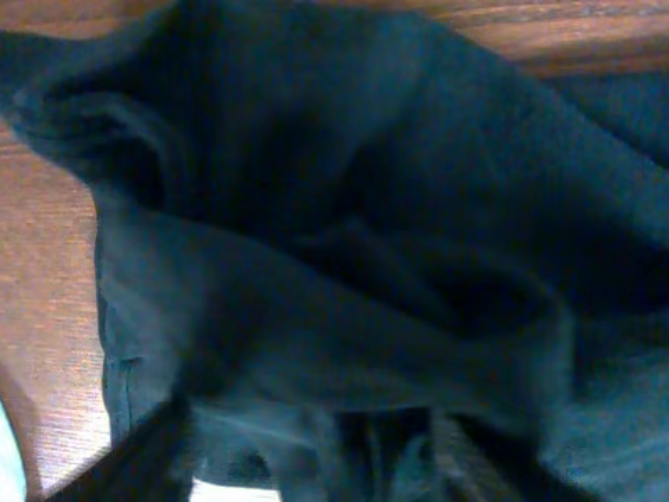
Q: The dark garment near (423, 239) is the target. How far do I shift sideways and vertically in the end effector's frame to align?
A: Move 2.8 centimeters right and 2.4 centimeters up.
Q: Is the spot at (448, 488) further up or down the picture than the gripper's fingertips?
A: The spot at (448, 488) is further down in the picture.
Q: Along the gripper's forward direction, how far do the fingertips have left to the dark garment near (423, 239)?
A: 3.4 centimeters forward.
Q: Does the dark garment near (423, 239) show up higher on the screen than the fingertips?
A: Yes.
